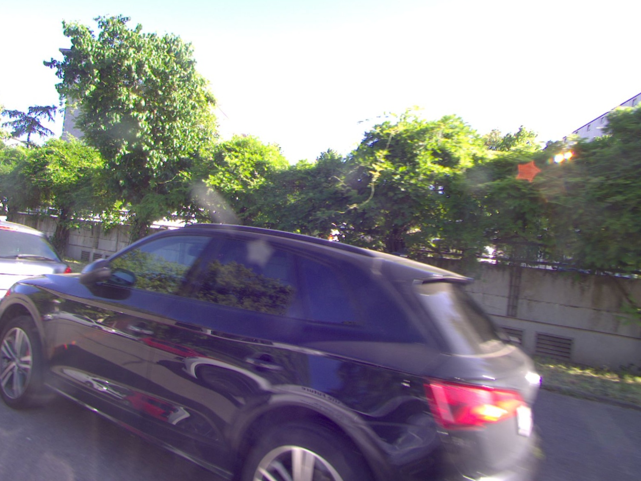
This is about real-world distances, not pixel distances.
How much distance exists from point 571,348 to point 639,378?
1.27 meters

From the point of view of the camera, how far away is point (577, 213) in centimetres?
681

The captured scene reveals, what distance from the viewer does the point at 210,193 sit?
1101 cm

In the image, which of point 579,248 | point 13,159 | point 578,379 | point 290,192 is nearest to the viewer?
point 578,379

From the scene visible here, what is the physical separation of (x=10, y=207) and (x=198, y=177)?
12.6 metres

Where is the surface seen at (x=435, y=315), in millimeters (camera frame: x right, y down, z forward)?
(568, 359, 2078)

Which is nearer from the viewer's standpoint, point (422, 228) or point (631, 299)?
point (631, 299)

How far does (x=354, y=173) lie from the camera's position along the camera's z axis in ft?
28.0

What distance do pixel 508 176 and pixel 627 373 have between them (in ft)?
13.3

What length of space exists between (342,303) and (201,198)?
982cm

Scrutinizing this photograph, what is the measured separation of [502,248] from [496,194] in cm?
169

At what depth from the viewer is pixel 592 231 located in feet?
21.7

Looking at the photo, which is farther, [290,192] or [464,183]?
[290,192]

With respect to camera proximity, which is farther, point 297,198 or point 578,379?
point 297,198

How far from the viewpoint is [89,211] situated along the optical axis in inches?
667

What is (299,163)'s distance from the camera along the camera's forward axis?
36.3ft

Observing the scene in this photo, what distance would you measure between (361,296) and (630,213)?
242 inches

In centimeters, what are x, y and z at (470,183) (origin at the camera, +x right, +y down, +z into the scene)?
(287, -105, 813)

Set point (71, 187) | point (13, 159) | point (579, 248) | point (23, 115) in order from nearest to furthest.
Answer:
point (579, 248)
point (71, 187)
point (13, 159)
point (23, 115)

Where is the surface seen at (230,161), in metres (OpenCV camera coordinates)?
(-2.47, -2.08, 11.45)

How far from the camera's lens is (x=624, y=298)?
7.83m

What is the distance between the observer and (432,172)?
27.2 feet

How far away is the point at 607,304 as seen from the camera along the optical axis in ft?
26.1
